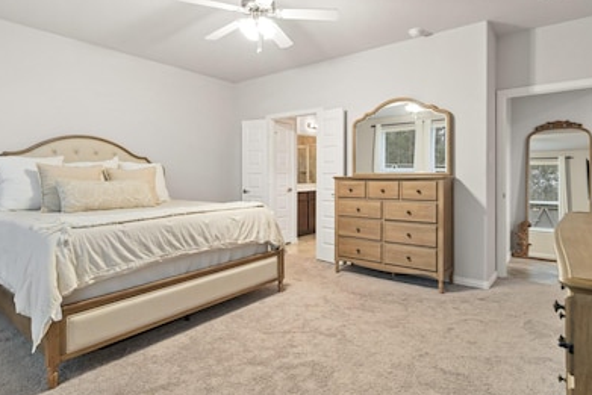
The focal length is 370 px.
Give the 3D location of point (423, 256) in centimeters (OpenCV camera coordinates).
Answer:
(121, 53, 368)

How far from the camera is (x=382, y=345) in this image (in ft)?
8.28

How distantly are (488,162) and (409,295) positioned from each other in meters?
1.54

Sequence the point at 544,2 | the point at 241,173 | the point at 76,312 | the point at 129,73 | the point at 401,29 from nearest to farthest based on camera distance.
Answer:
the point at 76,312
the point at 544,2
the point at 401,29
the point at 129,73
the point at 241,173

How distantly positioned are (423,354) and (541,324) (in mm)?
1126

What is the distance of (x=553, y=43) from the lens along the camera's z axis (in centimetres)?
358

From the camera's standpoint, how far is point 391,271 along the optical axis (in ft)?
12.8

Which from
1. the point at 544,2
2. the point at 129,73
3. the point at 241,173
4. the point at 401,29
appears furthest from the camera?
the point at 241,173

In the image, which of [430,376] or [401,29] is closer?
[430,376]

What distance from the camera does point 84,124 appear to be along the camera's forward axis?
4.01 m

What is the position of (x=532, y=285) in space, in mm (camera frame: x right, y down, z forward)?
(2346, 836, 3895)

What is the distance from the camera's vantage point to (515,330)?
2.80 m

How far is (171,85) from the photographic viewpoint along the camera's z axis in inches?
191

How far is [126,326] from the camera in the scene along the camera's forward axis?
7.70 ft

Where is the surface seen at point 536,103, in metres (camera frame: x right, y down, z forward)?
(3.10, -1.25, 4.77)

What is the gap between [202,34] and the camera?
12.1 feet

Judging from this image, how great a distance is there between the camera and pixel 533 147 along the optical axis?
4996 millimetres

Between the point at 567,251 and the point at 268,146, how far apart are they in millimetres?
4584

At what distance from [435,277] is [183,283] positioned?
7.66ft

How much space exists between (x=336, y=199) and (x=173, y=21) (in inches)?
99.6

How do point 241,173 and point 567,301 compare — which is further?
point 241,173

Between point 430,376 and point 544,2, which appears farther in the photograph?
point 544,2

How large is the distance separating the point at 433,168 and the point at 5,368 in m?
3.88
